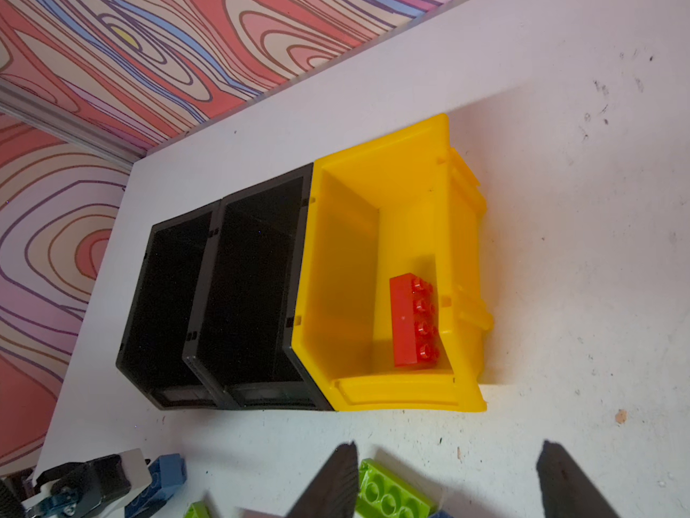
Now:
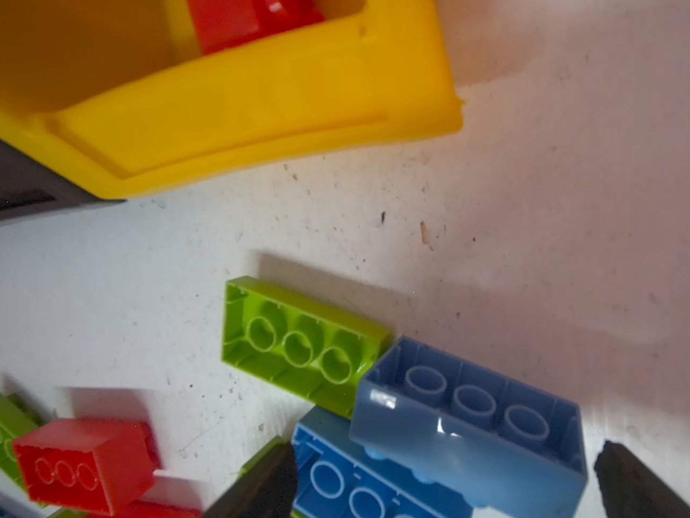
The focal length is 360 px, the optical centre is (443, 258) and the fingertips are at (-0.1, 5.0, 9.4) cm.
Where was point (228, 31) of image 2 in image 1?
[405, 360]
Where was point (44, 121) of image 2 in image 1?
[334, 382]
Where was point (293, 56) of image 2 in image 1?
[427, 382]
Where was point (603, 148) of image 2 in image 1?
[537, 429]
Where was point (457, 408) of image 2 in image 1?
out of view
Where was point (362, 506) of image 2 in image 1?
out of view
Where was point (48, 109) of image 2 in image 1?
[337, 377]
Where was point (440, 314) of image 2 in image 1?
[462, 499]
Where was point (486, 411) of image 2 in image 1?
out of view
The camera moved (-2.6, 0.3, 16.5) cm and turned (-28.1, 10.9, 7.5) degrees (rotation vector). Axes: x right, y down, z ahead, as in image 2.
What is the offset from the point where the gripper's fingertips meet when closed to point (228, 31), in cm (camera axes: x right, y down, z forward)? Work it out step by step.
In image 1: (405, 360)
Lens distortion: small, but non-square pixels can throw off triangulation
Depth by eye ~ 9.0 cm
Right of the camera ~ -5.4 cm
Down from the camera ~ -5.3 cm
From the fingertips = (right, down, depth) - fingertips = (-5.4, -5.3, 9.0) - (-0.1, 5.0, 9.4) = (-5.3, -10.3, -0.4) cm
Would the fingertips close on that exact spot? no
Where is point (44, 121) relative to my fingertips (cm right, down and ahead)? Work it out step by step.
In image 1: (334, 382)
Lens distortion: small
Corrected for the turn = (334, 382) rotated by (28.1, -10.9, -7.5) degrees = (267, 221)
Shift in x = 267 - 44 = 223 px
Pixels from centre = 267 - 443 = -176 px
Depth = (focal length * move right - pixels from centre * move ahead) / shift = (360 * (-2.6) - (-176) * 16.5) / 223 = (-936 - (-2904)) / 223 = 1968 / 223 = 8.8 cm
Right of the camera ~ -9.8 cm
Down from the camera ~ -3.2 cm
From the fingertips = (right, down, depth) - fingertips = (-9.8, -3.2, 8.8) - (-0.1, 5.0, 9.4) = (-9.7, -8.2, -0.6) cm
Would the fingertips close on that exact spot? no
